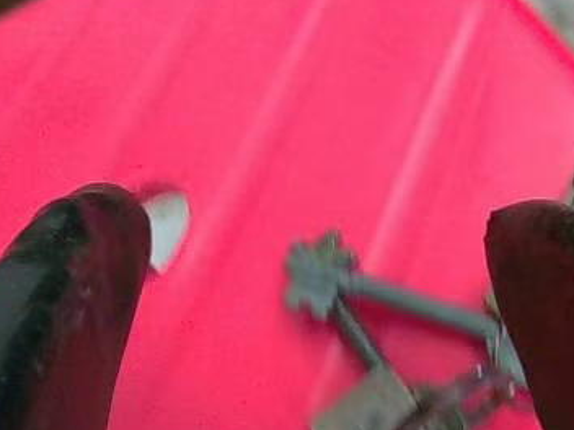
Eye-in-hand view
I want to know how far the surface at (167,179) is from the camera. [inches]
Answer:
~7.6 inches.
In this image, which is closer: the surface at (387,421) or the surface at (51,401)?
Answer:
The surface at (51,401).
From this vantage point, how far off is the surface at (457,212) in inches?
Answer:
~6.4 inches.
